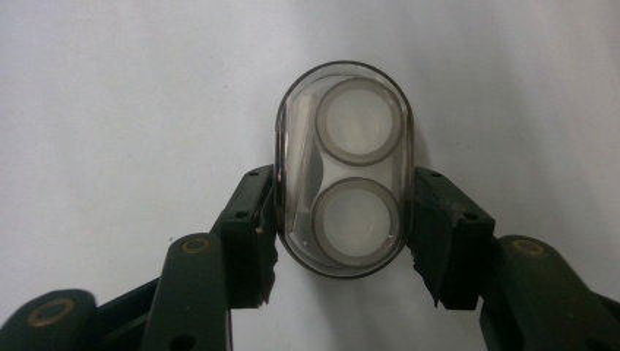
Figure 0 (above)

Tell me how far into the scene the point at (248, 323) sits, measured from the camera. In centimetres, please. Roughly 12.3 centimetres.
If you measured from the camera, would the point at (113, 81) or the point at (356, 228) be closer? The point at (356, 228) is closer.
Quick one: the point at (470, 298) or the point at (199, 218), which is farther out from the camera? The point at (199, 218) is deeper.
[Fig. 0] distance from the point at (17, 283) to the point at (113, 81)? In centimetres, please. About 9.0 centimetres, straight-line.
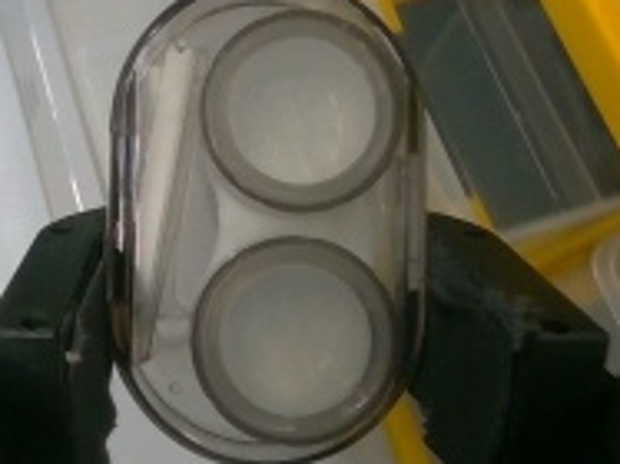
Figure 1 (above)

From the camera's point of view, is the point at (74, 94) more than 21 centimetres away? yes
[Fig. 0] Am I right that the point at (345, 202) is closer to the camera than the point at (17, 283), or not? yes
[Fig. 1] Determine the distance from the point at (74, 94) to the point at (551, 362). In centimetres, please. It's about 32.3 centimetres.
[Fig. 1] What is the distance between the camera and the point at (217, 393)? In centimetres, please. 7.7 centimetres, roughly.
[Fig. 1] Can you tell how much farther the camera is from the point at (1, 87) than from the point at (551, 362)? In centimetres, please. The point at (1, 87) sits 27.2 centimetres further back.
